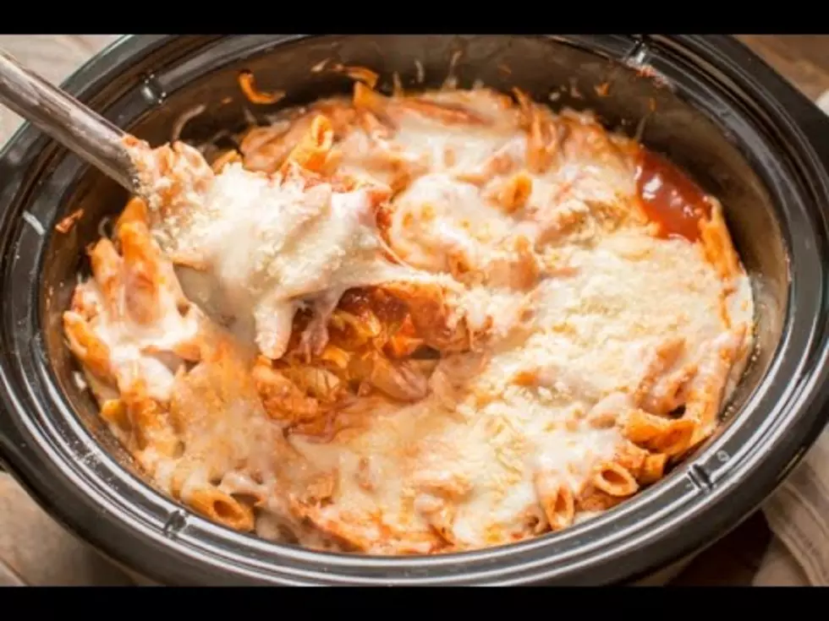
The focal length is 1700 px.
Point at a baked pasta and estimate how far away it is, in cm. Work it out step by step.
Location: (414, 323)
Edges: (68, 333), (749, 307)
Apparent size = √((749 - 68)² + (333 - 307)²) = 681 px
Physical size ≈ 26.0 cm
Distance = focal length × physical size / apparent size = 1700 × 26.0 / 681 = 64.9 cm
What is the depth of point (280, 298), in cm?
60.8
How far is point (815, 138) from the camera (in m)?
0.652
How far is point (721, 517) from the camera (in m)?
0.583
